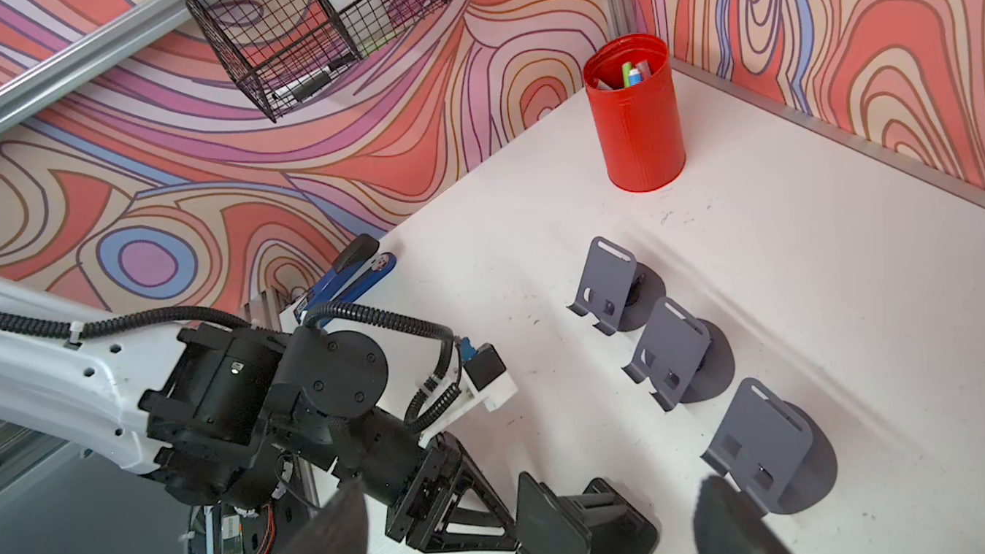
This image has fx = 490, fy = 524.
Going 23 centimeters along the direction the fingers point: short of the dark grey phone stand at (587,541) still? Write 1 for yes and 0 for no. 0
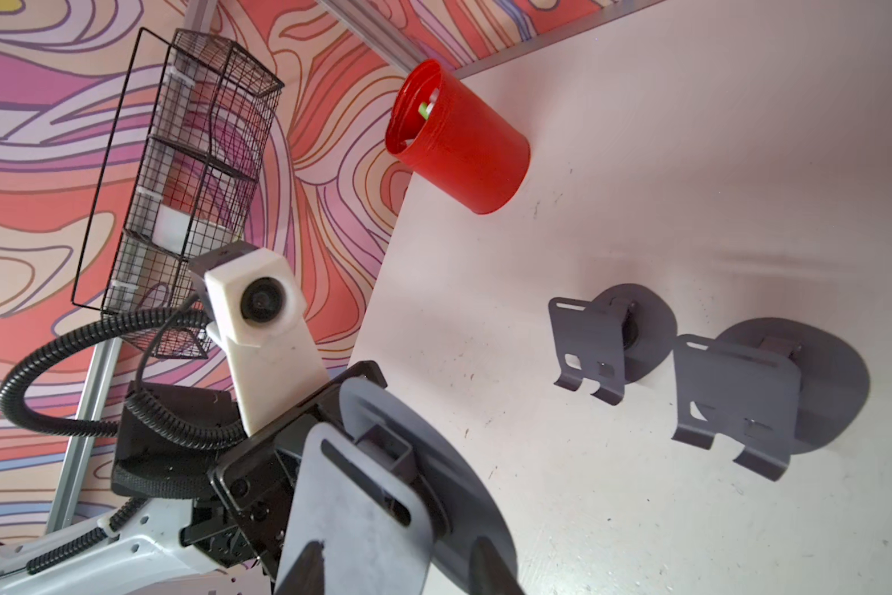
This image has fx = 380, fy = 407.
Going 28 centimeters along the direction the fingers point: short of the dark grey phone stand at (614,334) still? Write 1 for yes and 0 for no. 0
